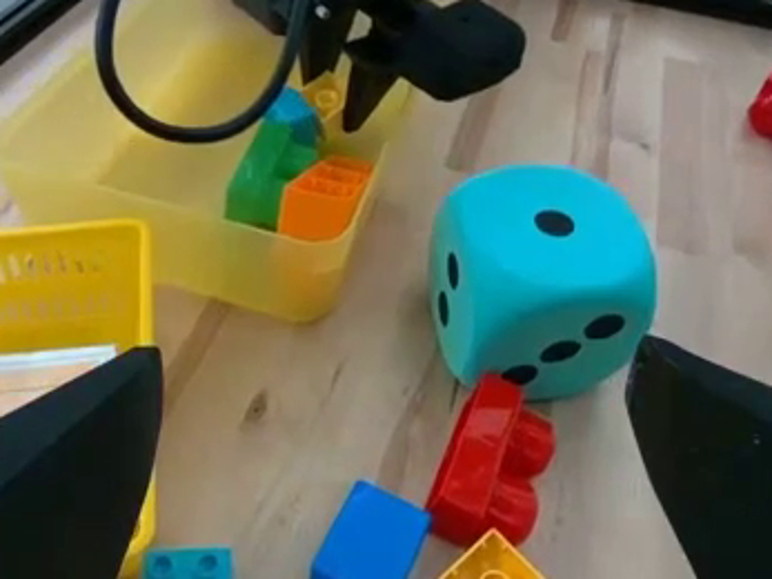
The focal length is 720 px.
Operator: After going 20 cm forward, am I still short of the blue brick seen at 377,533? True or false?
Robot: False.
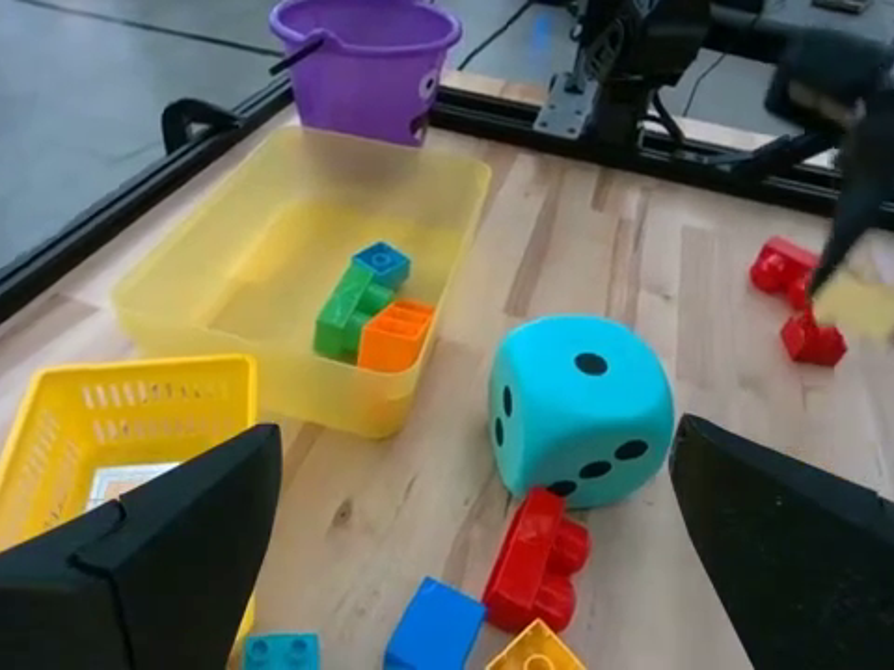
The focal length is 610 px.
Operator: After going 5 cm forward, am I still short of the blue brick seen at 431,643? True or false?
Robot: True.
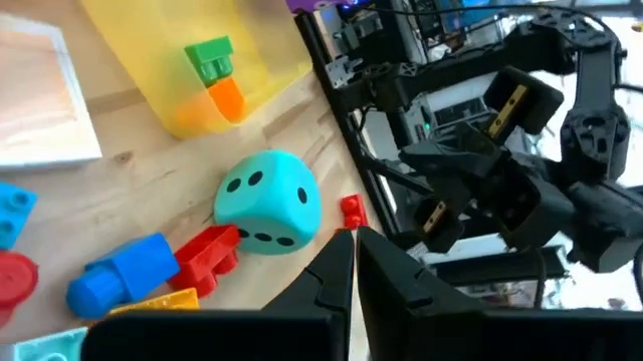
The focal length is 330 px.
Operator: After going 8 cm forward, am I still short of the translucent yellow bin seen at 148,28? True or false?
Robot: True.
